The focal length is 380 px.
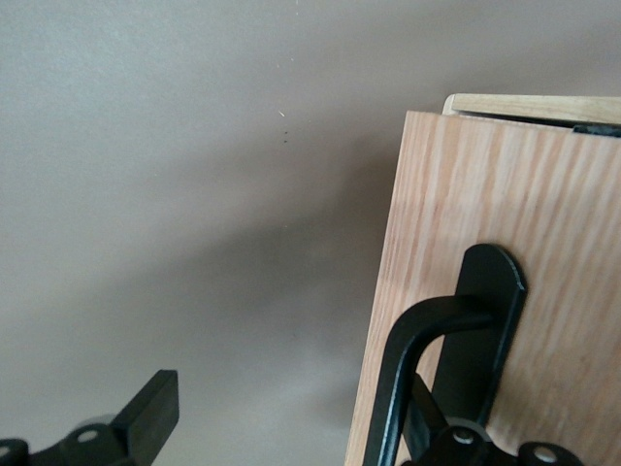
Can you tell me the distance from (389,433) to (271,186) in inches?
9.79

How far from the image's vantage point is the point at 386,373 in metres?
0.136

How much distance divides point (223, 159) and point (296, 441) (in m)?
0.364

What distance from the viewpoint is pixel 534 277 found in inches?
5.00

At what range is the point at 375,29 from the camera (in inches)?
12.48

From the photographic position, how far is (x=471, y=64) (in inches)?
13.77

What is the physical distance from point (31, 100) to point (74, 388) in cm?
26.7

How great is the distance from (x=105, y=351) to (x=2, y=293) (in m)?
0.099

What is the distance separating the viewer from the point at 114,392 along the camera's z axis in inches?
15.02

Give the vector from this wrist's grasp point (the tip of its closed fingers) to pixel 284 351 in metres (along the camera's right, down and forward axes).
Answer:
(-0.020, 0.074, 0.255)

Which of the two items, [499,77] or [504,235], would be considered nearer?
[504,235]

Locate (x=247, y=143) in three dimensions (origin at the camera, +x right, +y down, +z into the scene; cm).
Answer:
(-5.7, -8.2, 32.5)

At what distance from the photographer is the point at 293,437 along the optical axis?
473mm

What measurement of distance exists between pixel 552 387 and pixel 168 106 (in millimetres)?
304

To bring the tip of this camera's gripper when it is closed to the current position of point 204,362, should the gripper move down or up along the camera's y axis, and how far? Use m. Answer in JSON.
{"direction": "down", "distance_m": 0.079}

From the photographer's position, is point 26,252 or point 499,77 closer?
point 26,252

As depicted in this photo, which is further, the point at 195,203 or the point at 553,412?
the point at 195,203

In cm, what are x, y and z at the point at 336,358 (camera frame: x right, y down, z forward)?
(2.7, 14.1, 44.2)

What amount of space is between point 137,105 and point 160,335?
215 mm

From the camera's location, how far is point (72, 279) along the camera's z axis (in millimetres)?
329

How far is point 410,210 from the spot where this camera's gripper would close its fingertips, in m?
0.100

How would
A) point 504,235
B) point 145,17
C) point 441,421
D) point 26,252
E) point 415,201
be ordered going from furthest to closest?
1. point 26,252
2. point 145,17
3. point 415,201
4. point 504,235
5. point 441,421

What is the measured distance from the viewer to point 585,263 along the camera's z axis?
0.366 ft

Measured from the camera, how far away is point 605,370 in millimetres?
106

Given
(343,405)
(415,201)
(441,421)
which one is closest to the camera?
(441,421)

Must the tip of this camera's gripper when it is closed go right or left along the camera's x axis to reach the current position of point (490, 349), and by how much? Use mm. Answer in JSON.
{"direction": "right", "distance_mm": 77}

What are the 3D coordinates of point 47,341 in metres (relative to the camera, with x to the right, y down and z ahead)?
(-0.245, 0.094, 0.343)
